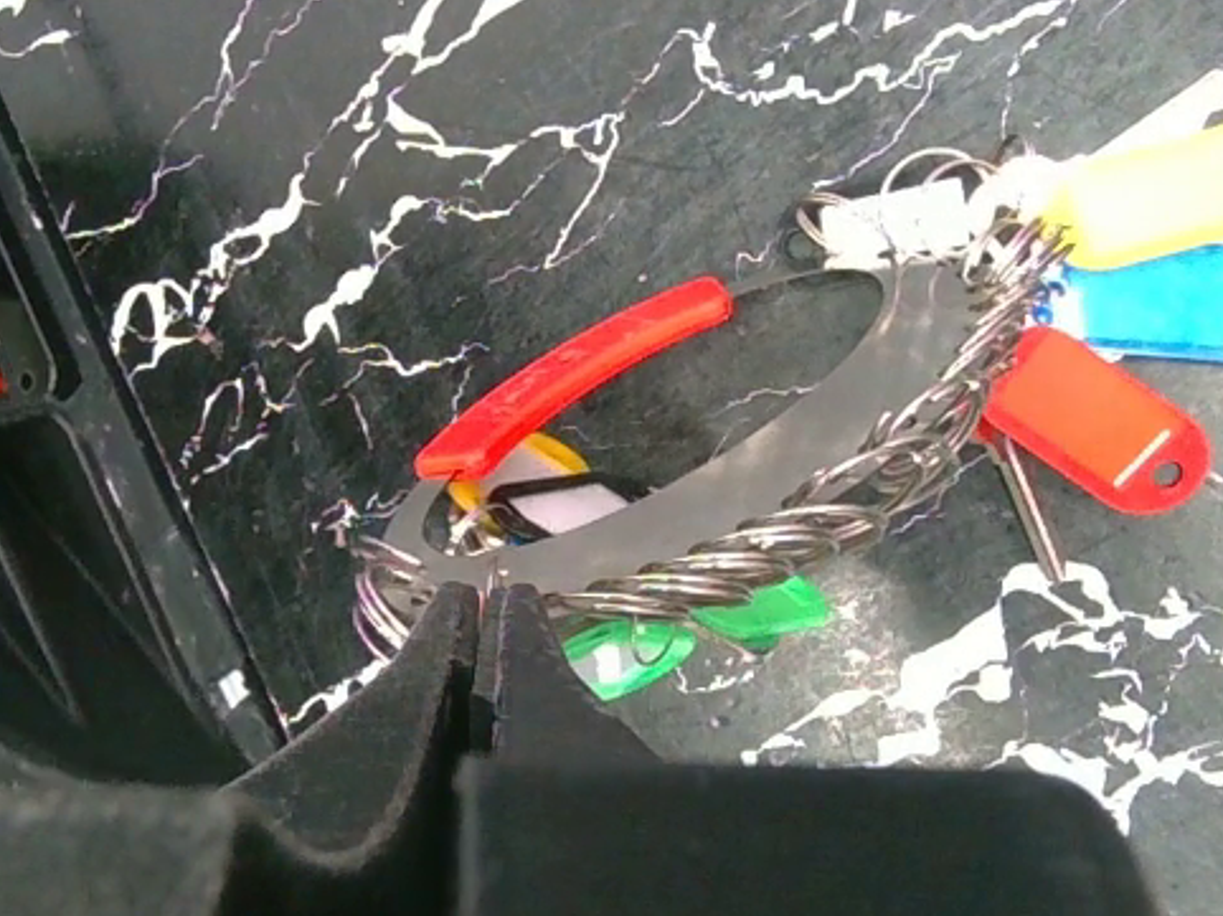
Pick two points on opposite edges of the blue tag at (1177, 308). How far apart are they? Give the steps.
Physical span ≈ 1.9 cm
Edge pixels: (1177, 255), (1177, 356)
Span in pixels = 356 - 255 = 101 px
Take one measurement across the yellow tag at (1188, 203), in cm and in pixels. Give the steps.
Physical span ≈ 2.0 cm
Edge pixels: (1172, 142), (1200, 245)
Span in pixels = √((1200 - 1172)² + (245 - 142)²) = 107 px
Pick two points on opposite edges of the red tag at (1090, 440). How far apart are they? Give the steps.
Physical span ≈ 2.1 cm
Edge pixels: (1067, 475), (1133, 379)
Span in pixels = √((1133 - 1067)² + (475 - 379)²) = 116 px
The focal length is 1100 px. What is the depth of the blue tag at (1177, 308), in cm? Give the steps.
Depth = focal length × physical span / span in pixels = 1100 × 1.9 / 101 = 20.7 cm
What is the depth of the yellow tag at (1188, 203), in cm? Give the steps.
Depth = focal length × physical span / span in pixels = 1100 × 2.0 / 107 = 20.6 cm
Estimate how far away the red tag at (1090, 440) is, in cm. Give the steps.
Depth = focal length × physical span / span in pixels = 1100 × 2.1 / 116 = 19.9 cm
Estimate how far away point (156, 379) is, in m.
0.345
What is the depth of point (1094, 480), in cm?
20.6
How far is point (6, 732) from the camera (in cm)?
15.6
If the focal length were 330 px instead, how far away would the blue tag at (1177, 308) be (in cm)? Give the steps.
Depth = focal length × physical span / span in pixels = 330 × 1.9 / 101 = 6.2 cm
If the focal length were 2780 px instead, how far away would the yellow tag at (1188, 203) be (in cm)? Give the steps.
Depth = focal length × physical span / span in pixels = 2780 × 2.0 / 107 = 52.0 cm
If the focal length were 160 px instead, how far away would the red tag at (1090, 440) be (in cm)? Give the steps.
Depth = focal length × physical span / span in pixels = 160 × 2.1 / 116 = 2.9 cm
